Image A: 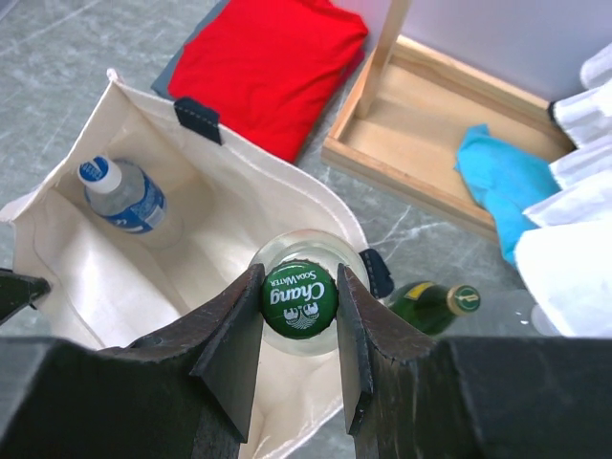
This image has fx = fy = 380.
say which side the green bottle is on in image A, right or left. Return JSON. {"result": "right"}
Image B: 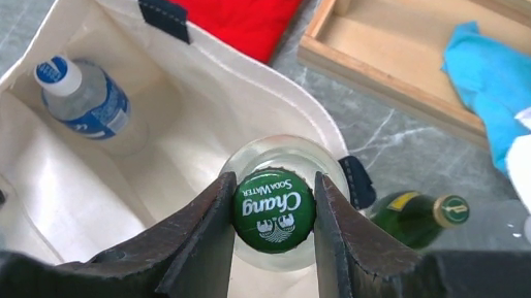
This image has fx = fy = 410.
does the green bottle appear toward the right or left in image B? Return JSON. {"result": "right"}
